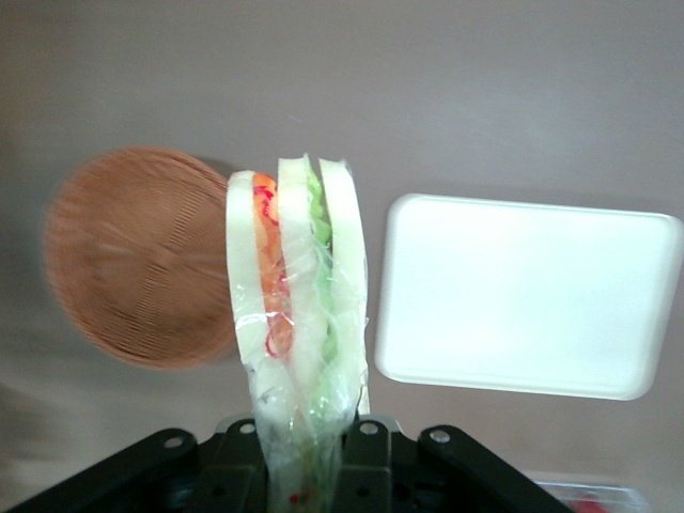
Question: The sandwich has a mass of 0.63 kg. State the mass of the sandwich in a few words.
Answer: 0.63 kg

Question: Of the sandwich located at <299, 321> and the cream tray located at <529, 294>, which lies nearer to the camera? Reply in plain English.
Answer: Of the cream tray located at <529, 294> and the sandwich located at <299, 321>, the one nearer the lens is the sandwich.

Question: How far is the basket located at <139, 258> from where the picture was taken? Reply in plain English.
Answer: In camera coordinates, the basket located at <139, 258> has a depth of 57.7 cm.

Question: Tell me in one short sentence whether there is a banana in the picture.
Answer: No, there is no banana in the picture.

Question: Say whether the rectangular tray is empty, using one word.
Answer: Yes

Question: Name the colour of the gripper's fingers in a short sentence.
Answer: The gripper's fingers are black.

